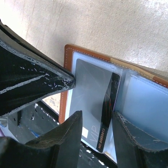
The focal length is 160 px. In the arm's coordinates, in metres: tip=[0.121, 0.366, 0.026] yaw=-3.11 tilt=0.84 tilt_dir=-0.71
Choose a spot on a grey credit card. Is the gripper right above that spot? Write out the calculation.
Grey credit card: at (94, 89)
Going straight down, the gripper lands at: (100, 113)
Gap right in the picture ≈ -0.007 m
Gap up in the picture ≈ 0.023 m
Picture right, in the arm's axes = (cos(yaw), sin(yaw)) = (cos(-3.11), sin(-3.11)) = (-1.000, -0.032)
Picture up, in the arm's axes = (-sin(yaw), cos(yaw)) = (0.032, -1.000)
Move = gap right × picture right + gap up × picture up = -0.007 × (-1.000, -0.032) + 0.023 × (0.032, -1.000) = (0.008, -0.023) m
Target = tip + move = (0.121, 0.366) + (0.008, -0.023) = (0.129, 0.343) m
Length of the move = √(0.008² + (-0.023)²) = 0.024 m
Lined up (within 0.02 m)? 0.024 ≥ 0.02, so no
